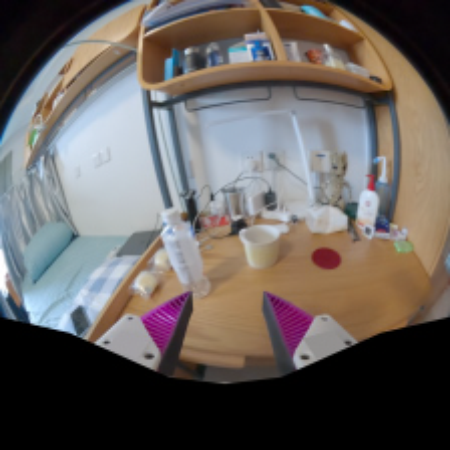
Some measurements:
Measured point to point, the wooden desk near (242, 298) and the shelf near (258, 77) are 61.2 centimeters apart.
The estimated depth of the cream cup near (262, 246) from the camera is 43.2 centimeters.
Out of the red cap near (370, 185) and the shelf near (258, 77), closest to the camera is the shelf.
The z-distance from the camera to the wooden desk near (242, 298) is 38.7 centimeters.
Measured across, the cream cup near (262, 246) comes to 9.8 centimeters.
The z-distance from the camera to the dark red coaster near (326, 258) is 44.4 centimeters.
